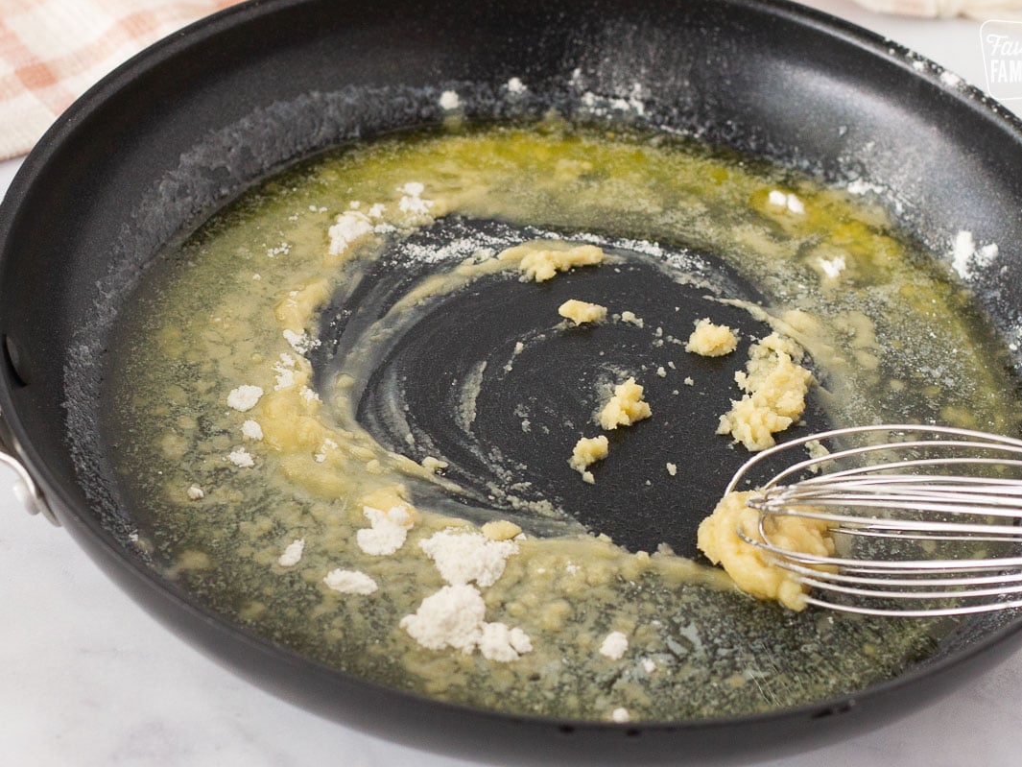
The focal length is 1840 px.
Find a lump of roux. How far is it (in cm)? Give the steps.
Location: (755, 558)
Edge pixels: (701, 523), (828, 554)
Size in pixels = √((828 - 701)² + (554 - 523)²) = 131 px
Actual size ≈ 3.0 cm
Distance from the camera = focal length · actual size / size in pixels = 1840 · 3.0 / 131 = 42.1 cm
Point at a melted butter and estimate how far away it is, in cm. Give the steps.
Location: (565, 566)
Edge pixels: (116, 421), (1021, 415)
Size in pixels = √((1021 - 116)² + (421 - 415)²) = 905 px
Actual size ≈ 22.7 cm
Distance from the camera = focal length · actual size / size in pixels = 1840 · 22.7 / 905 = 46.2 cm
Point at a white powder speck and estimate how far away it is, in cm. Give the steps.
Location: (467, 557)
Edge pixels: (420, 547), (503, 561)
Size in pixels = √((503 - 420)² + (561 - 547)²) = 84 px
Actual size ≈ 1.9 cm
Distance from the camera = focal length · actual size / size in pixels = 1840 · 1.9 / 84 = 41.6 cm
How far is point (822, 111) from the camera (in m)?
0.56
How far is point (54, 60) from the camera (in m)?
0.57
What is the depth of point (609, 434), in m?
0.47
